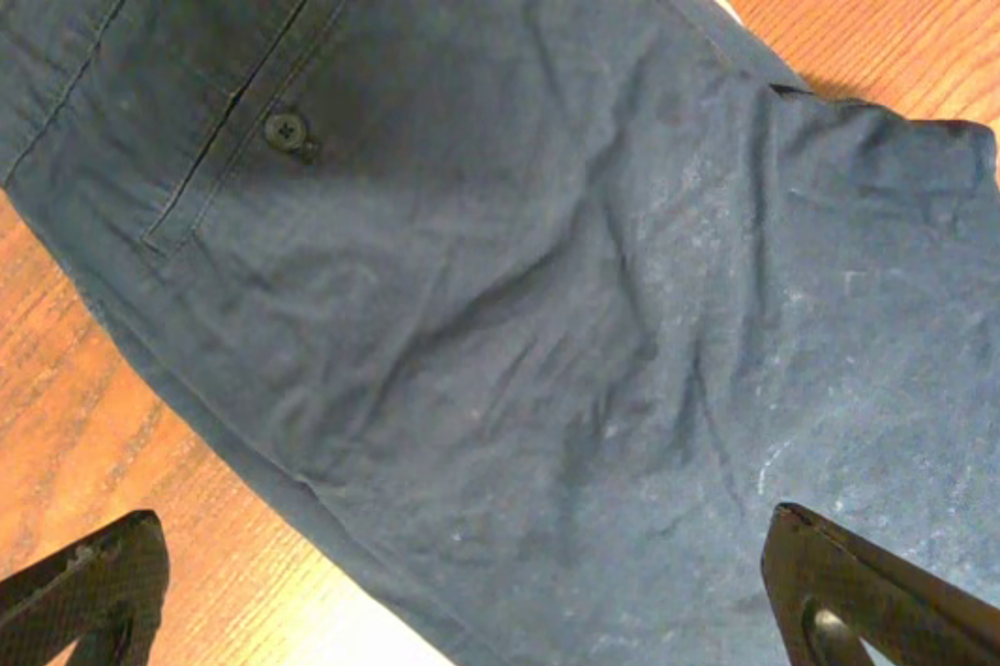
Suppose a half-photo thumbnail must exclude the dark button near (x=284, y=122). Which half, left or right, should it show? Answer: right
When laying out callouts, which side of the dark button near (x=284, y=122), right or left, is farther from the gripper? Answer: left
